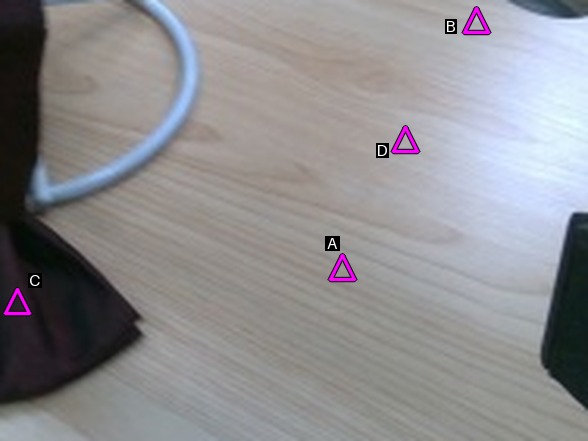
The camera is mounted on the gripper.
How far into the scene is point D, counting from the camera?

24.7 cm.

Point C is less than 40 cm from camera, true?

Yes.

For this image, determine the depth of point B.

30.1 cm.

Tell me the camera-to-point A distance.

20.7 cm.

